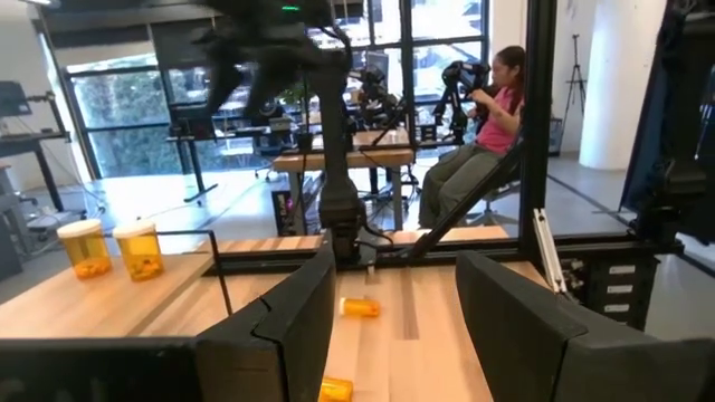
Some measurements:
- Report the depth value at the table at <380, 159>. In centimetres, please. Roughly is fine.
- 201 cm
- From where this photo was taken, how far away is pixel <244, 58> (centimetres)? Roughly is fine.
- 41 cm
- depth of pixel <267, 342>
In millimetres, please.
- 57 mm
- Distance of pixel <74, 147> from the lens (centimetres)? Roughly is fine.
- 435 cm
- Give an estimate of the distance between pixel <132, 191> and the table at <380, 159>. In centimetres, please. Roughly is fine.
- 387 cm
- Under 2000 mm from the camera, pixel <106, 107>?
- no
